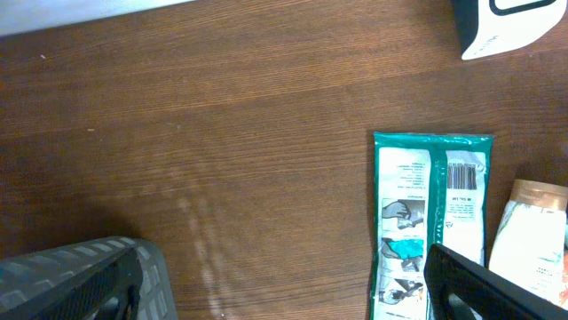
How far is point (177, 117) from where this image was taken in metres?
0.39

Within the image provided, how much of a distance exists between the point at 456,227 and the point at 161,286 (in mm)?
359

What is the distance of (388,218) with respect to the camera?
34.6cm

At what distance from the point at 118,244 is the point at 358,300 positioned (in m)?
0.29

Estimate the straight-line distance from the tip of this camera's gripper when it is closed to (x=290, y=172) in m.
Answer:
0.28

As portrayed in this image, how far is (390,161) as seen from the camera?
351 mm

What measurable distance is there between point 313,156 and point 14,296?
0.30 metres

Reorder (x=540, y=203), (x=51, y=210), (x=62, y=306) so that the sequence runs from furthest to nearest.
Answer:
(x=51, y=210) > (x=540, y=203) > (x=62, y=306)

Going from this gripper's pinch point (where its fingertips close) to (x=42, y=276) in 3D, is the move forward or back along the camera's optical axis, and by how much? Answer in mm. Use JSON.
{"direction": "forward", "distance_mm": 122}

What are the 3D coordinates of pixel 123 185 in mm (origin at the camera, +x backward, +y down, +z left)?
(-390, 34, 219)

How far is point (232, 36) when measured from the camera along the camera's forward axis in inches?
15.29

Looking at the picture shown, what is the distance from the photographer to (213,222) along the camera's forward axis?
38.0 cm

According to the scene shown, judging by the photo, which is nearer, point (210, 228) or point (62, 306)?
point (62, 306)

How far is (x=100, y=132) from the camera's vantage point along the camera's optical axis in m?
0.40

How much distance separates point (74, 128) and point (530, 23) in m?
0.57

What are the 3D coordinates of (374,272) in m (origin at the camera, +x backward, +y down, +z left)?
(-0.360, 0.140, -0.113)

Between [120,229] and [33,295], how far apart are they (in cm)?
20.3

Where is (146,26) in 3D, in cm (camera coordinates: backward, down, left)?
(-39.6, -18.6, 19.1)

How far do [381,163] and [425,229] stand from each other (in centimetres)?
9.5

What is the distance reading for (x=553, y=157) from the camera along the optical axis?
1.163 ft

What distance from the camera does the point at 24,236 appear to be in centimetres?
39.6

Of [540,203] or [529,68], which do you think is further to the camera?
[529,68]

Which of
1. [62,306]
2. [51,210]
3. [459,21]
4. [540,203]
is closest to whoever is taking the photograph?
[62,306]

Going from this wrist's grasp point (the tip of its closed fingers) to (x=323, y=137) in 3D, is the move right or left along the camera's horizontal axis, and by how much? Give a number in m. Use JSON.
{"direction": "right", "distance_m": 0.051}

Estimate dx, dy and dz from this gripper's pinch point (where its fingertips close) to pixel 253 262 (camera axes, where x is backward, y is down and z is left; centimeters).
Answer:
(-27.9, 9.9, 4.0)

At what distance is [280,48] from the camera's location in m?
0.38

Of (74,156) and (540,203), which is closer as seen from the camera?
(540,203)
